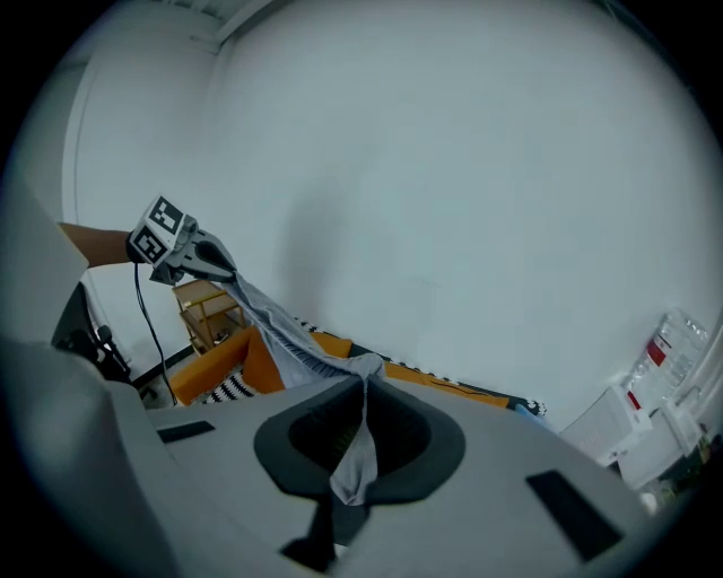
camera-to-spot at (417,202) distance: 20 inches
sensor-to-spot at (423,173) distance: 18 inches
nearer item, the spot at (214,326) vs the spot at (297,145): The spot at (297,145)
less depth (the spot at (334,182) vs the spot at (279,292)): The spot at (334,182)
the spot at (460,390) range from camera: 23 inches
the spot at (334,182)–the spot at (423,173) distance: 13 inches
est. distance the spot at (214,326) to the spot at (279,292): 27 inches
